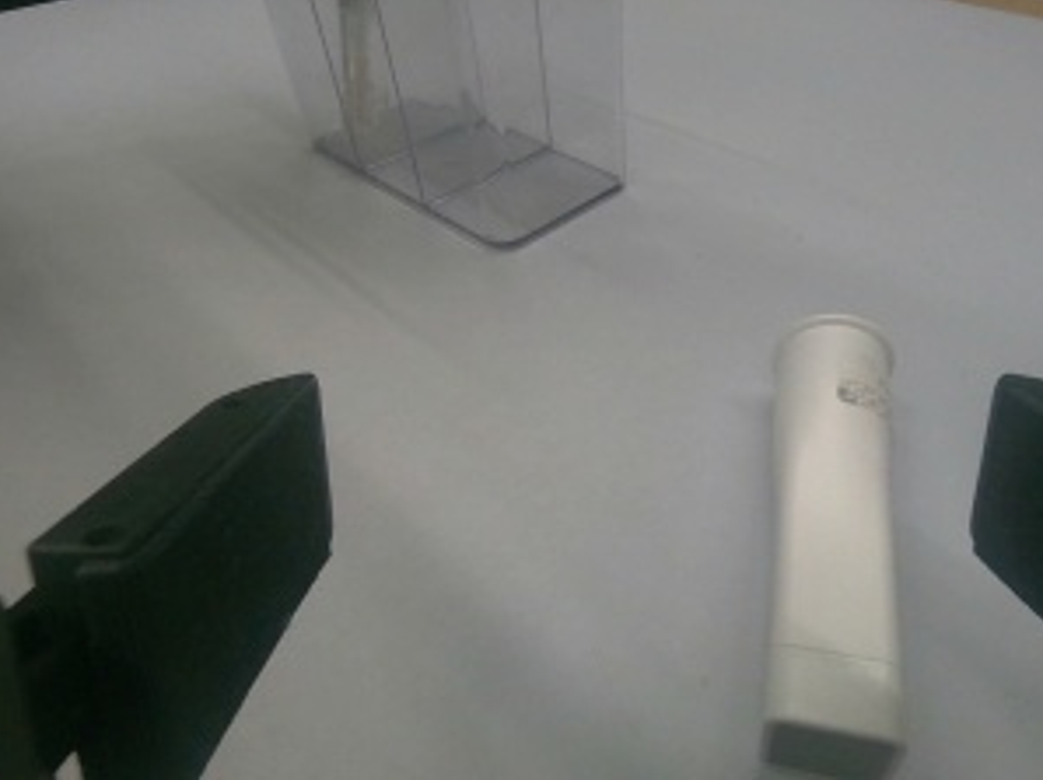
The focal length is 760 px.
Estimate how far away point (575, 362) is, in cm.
20.1
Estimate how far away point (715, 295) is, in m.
0.22
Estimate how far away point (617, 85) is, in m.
0.24
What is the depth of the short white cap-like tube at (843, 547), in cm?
12.6
